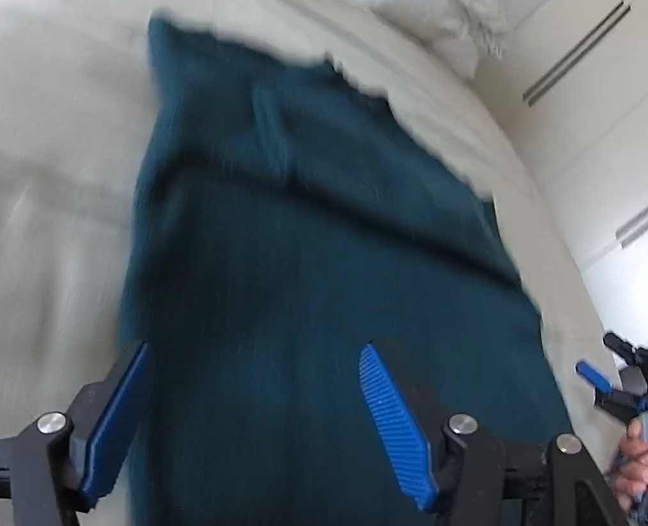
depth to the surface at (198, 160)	21.5 cm.
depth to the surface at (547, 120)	188.0 cm.
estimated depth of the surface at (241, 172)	23.7 cm.
